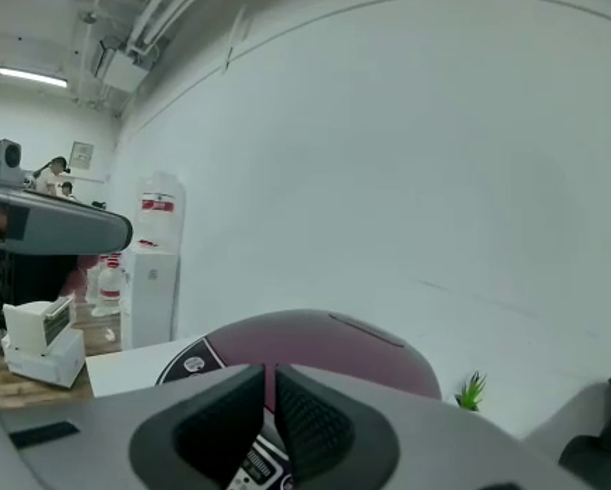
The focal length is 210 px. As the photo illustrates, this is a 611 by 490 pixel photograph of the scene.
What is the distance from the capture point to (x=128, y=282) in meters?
1.004

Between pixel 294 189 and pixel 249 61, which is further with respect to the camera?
pixel 249 61

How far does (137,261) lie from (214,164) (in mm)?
731

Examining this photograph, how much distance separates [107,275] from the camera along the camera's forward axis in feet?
4.789

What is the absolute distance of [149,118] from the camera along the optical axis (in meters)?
1.995

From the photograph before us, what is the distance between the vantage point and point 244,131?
3.215ft

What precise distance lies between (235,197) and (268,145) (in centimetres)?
28.5

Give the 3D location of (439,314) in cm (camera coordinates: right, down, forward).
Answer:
(35.4, 17.4, 50.6)

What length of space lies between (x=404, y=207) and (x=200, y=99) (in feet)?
5.229

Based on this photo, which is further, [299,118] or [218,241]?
[218,241]

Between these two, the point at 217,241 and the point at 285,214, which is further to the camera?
the point at 217,241

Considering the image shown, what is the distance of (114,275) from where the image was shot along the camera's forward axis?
4.944 ft

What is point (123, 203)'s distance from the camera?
90.18 inches

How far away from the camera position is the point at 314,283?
0.705m

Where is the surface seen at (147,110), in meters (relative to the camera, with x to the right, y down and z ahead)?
(-2.105, -1.936, 2.172)

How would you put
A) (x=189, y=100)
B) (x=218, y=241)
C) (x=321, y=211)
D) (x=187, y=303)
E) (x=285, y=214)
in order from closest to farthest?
(x=321, y=211)
(x=285, y=214)
(x=218, y=241)
(x=187, y=303)
(x=189, y=100)

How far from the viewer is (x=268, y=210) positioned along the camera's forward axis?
0.848m

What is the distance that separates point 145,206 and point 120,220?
1.292 meters

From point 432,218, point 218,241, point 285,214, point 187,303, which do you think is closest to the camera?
point 432,218

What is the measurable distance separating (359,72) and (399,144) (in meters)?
0.350

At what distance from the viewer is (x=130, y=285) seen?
0.990m

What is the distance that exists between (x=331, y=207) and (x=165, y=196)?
104.5 cm

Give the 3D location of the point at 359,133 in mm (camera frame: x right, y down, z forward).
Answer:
(188, -370, 672)
